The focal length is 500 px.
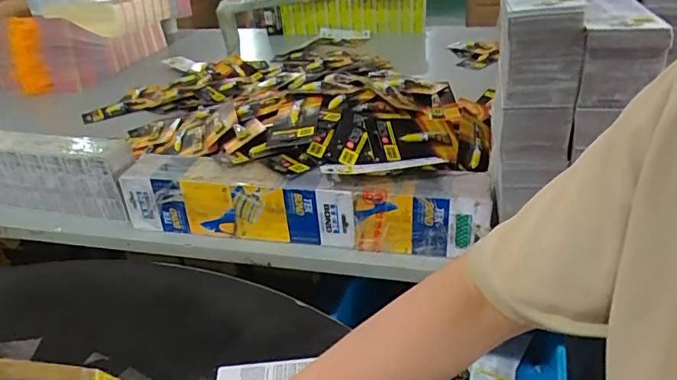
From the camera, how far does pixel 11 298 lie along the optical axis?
24.55 inches

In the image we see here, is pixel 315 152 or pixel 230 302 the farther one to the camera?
pixel 315 152

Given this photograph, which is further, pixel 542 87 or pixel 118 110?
pixel 118 110

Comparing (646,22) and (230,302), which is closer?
(646,22)

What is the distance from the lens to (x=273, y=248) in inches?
27.18

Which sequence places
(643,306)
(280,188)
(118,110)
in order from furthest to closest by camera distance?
1. (118,110)
2. (280,188)
3. (643,306)

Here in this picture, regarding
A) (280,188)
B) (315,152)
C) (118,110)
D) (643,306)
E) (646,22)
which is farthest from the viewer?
(118,110)

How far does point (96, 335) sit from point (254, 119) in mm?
427

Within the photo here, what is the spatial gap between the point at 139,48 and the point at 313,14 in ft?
3.502

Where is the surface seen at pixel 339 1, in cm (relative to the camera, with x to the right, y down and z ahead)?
(0.5, -83.8, 220.0)

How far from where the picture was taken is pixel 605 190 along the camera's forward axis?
10.29 inches

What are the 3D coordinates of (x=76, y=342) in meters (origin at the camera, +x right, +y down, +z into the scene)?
(-0.299, 0.175, 0.566)

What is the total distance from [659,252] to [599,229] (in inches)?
1.30

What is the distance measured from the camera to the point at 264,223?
699mm

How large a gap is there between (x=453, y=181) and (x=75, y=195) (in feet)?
1.882

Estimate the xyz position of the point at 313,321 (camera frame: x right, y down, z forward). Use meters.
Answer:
(-0.029, 0.152, 0.573)

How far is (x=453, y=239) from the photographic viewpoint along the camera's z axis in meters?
0.635

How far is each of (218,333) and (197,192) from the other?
0.717ft

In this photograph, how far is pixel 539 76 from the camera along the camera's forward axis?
0.513 m

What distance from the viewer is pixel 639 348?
267 mm

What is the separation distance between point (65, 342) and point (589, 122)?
2.060 feet

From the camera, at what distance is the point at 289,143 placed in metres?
0.731

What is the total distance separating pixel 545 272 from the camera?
30.0 centimetres
